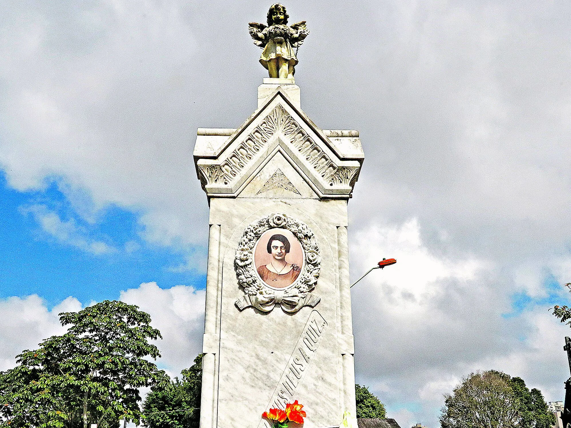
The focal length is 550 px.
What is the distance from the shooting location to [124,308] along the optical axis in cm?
3962

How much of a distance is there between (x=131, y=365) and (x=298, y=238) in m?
31.0

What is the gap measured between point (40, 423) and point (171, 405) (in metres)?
8.65

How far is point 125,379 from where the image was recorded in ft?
125

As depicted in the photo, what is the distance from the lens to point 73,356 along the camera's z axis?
3745 centimetres

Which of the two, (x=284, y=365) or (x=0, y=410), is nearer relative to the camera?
(x=284, y=365)

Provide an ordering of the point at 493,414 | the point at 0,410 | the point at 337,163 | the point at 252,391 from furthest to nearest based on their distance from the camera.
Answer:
the point at 493,414, the point at 0,410, the point at 337,163, the point at 252,391

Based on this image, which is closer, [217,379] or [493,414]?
[217,379]

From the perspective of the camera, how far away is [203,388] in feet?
32.4

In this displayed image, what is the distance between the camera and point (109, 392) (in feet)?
122

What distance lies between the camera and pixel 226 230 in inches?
440

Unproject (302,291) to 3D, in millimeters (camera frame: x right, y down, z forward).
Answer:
(333, 1522, 10668)

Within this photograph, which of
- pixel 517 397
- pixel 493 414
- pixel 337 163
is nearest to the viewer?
pixel 337 163

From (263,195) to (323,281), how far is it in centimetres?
221

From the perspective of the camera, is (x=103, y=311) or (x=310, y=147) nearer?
(x=310, y=147)

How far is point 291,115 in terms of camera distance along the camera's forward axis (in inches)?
481

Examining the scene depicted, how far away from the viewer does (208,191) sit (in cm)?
1142

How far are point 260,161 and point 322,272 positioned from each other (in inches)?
109

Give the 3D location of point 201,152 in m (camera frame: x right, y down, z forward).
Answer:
(-1.80, -1.33, 11.69)

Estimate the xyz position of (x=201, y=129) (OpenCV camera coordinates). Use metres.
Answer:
(-1.87, -1.89, 12.13)

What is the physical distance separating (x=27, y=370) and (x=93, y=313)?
6039mm

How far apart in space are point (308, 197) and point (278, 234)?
1.12 m

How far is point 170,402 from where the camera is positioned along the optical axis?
37156 millimetres
